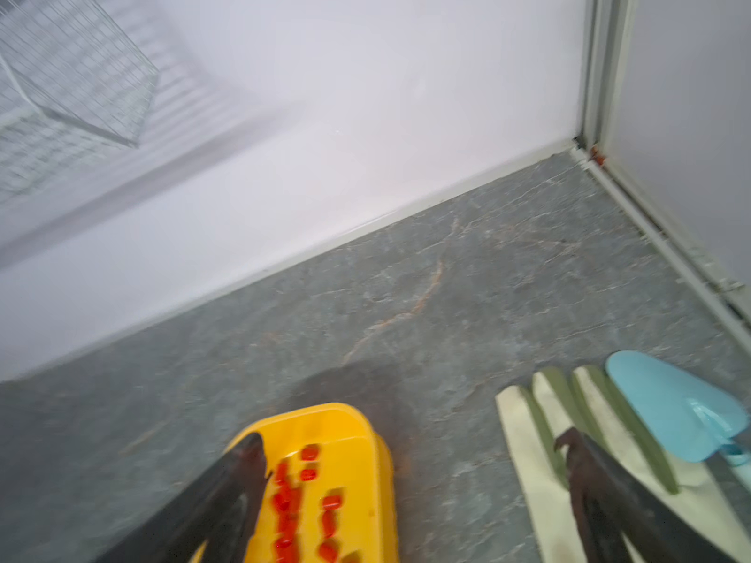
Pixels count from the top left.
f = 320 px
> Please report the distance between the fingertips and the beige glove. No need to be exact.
About 26 cm straight-line.
